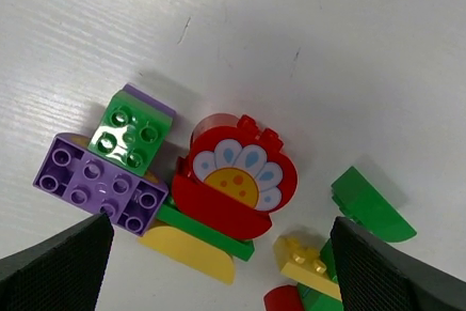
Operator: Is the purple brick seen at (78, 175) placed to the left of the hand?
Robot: Yes.
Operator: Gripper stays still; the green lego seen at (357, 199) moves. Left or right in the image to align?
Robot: Left.
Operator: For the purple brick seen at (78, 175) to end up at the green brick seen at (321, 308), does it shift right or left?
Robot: Right.
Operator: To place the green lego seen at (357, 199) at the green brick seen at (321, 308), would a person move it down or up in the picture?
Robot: Down.
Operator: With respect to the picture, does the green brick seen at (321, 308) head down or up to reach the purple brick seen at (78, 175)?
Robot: Up.
